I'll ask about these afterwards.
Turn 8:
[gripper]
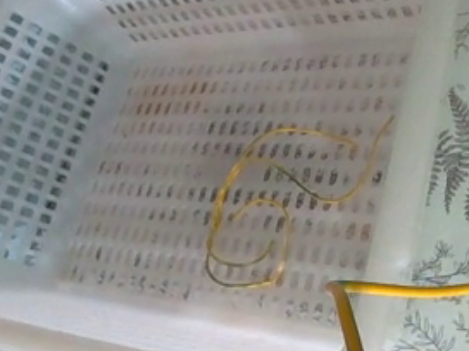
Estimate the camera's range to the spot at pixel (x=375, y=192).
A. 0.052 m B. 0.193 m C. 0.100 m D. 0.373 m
D

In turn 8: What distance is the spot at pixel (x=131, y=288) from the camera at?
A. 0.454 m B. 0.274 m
A

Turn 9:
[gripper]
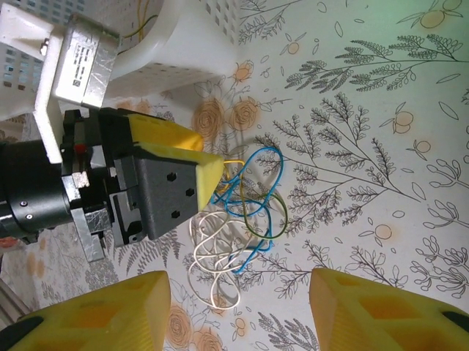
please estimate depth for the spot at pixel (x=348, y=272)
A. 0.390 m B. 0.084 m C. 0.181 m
C

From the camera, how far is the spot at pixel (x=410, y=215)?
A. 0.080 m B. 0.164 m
B

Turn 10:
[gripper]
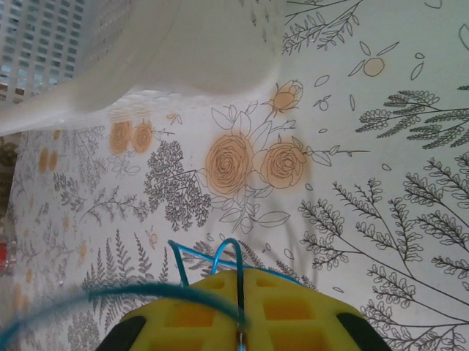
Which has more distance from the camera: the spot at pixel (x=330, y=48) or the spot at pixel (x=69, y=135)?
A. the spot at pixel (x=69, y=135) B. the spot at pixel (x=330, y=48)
A

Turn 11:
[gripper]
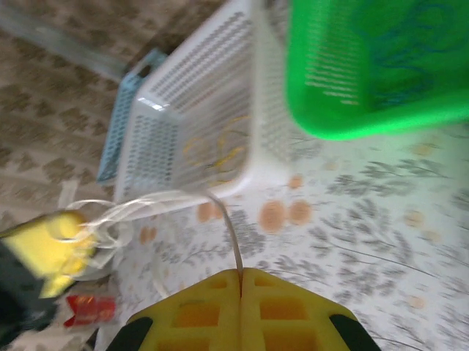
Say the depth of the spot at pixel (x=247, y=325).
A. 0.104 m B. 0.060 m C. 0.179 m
B

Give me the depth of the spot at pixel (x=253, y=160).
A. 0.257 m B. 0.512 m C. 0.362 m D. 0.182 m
A

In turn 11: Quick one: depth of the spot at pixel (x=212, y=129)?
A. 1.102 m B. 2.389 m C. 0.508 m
C

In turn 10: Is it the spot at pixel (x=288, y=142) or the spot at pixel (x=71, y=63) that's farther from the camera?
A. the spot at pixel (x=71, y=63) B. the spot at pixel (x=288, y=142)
A

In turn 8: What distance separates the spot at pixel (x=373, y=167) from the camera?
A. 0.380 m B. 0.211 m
A

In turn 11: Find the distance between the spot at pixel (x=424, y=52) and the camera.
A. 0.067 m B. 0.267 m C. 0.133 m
B

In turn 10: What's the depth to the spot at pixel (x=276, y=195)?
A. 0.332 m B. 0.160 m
B

